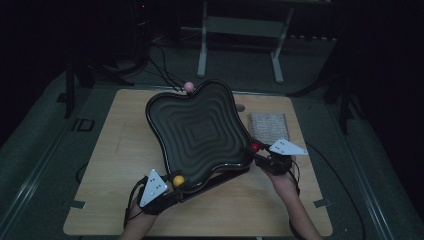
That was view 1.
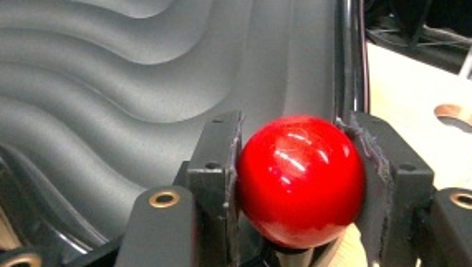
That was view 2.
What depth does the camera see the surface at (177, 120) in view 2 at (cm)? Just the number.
16.7
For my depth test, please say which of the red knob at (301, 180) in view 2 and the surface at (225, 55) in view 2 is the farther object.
surface at (225, 55) in view 2
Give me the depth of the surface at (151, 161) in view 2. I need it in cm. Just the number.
15.7
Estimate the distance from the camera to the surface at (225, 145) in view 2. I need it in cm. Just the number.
8.5
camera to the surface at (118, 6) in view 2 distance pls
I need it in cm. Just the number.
20.7
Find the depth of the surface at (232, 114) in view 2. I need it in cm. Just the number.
10.7
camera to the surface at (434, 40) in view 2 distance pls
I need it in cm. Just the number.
180.3
